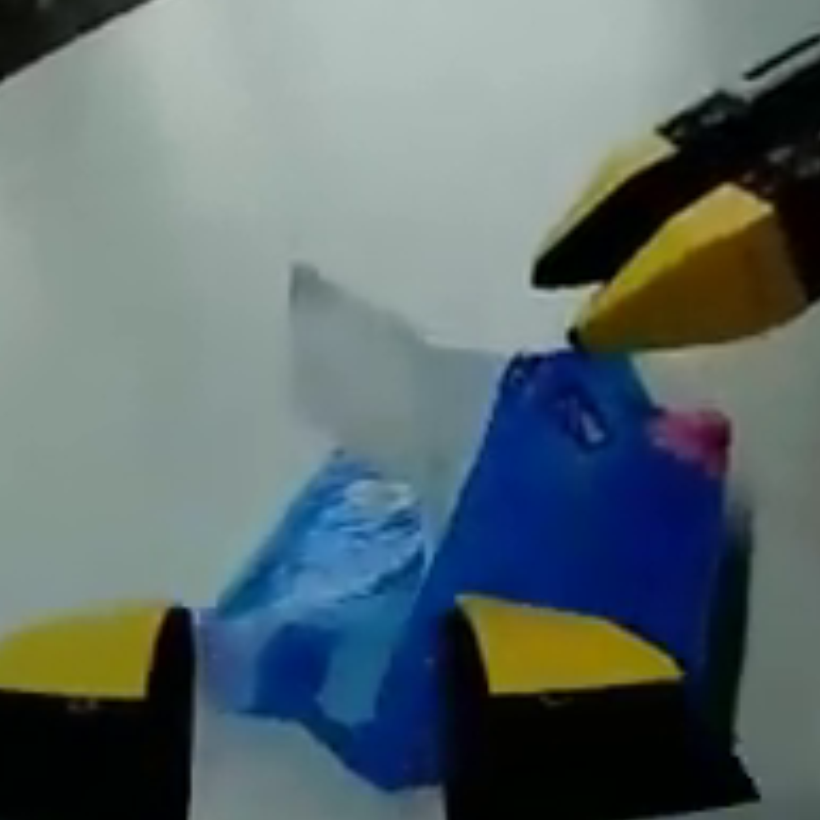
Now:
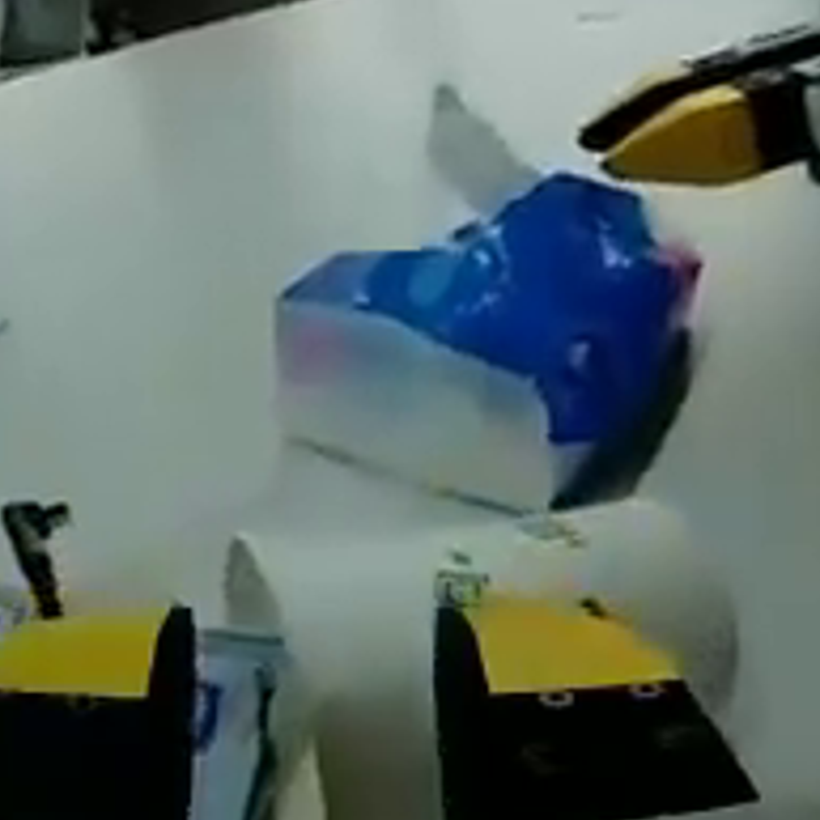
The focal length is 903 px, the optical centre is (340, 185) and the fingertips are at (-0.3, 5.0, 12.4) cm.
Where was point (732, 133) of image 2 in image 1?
[762, 262]
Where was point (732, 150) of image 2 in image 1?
[765, 287]
